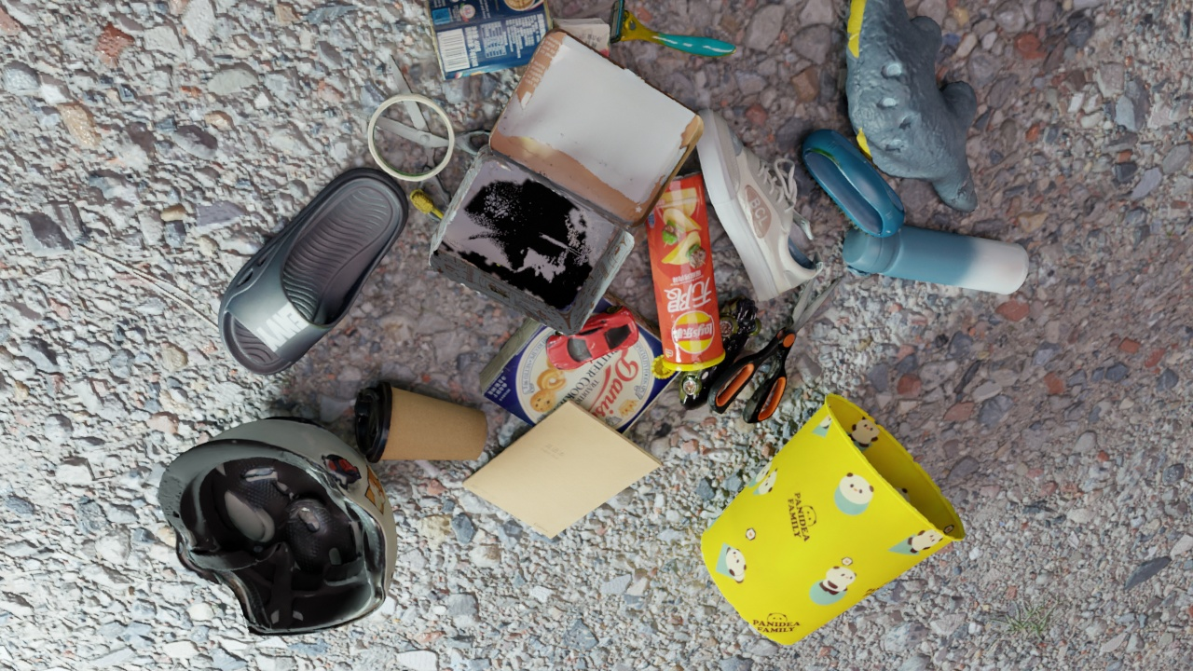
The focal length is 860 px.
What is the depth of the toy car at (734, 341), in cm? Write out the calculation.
Opposite edges: (750, 298), (690, 409)
True size across the view ≈ 15.2 cm
Apparent size = √((750 − 690)² + (409 − 298)²) = 126 px
Depth = focal length × true size ÷ apparent size = 860 × 15.2 ÷ 126 = 103.7 cm
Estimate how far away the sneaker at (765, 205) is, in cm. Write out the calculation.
Opposite edges: (713, 111), (761, 300)
True size across the view ≈ 21.2 cm
Apparent size = √((761 − 713)² + (300 − 111)²) = 195 px
Depth = focal length × true size ÷ apparent size = 860 × 21.2 ÷ 195 = 93.5 cm
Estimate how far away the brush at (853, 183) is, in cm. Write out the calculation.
Opposite edges: (809, 133), (897, 232)
True size across the view ≈ 14.4 cm
Apparent size = √((897 − 809)² + (232 − 133)²) = 132 px
Depth = focal length × true size ÷ apparent size = 860 × 14.4 ÷ 132 = 93.8 cm
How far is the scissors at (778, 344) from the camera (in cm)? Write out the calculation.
Opposite edges: (841, 276), (714, 411)
True size across the view ≈ 22.9 cm
Apparent size = √((841 − 714)² + (411 − 276)²) = 185 px
Depth = focal length × true size ÷ apparent size = 860 × 22.9 ÷ 185 = 106.5 cm
